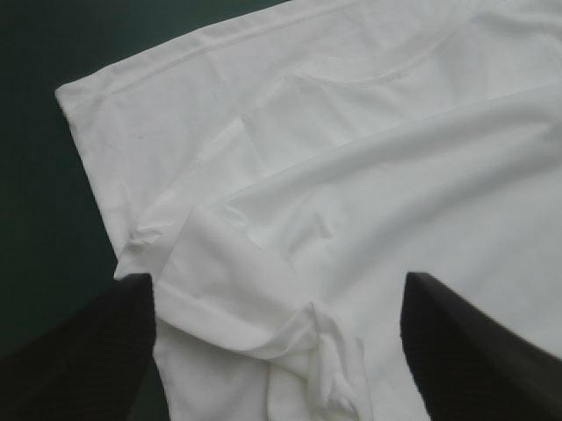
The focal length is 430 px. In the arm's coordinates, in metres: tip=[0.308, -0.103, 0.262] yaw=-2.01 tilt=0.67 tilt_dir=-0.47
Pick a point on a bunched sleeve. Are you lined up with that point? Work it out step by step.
Bunched sleeve: pixel (299, 337)
Where the gripper would land if lowered vertically: (276, 317)
Gap right in the image ≈ 0.015 m
Gap up in the image ≈ -0.013 m
Image right, in the arm's axes = (cos(yaw), sin(yaw)) = (cos(-2.01), sin(-2.01)) = (-0.425, -0.905)
Image up, in the arm's axes = (-sin(yaw), cos(yaw)) = (0.905, -0.425)
Move = gap right × image right + gap up × image up = 0.015 × (-0.425, -0.905) + (-0.013) × (0.905, -0.425) = (-0.018, -0.008) m
Goal = tip + move = (0.308, -0.103) + (-0.018, -0.008) = (0.290, -0.111) m
Length of the move = √((-0.018)² + (-0.008)²) = 0.01970 m
Lined up (within 0.02 m)? 0.01970 < 0.02, so yes
